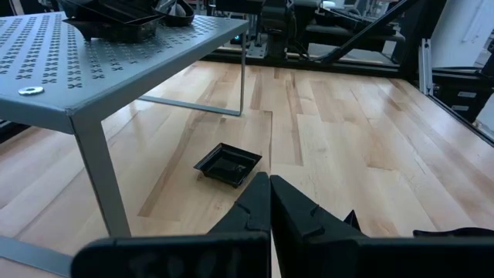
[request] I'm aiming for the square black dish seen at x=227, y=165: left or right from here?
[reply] Left.
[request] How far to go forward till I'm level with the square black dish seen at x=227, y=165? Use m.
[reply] Something like 0.193 m.
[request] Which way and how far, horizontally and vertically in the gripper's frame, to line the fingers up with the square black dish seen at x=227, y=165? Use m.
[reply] It's 0.039 m to the left and 0.082 m down.
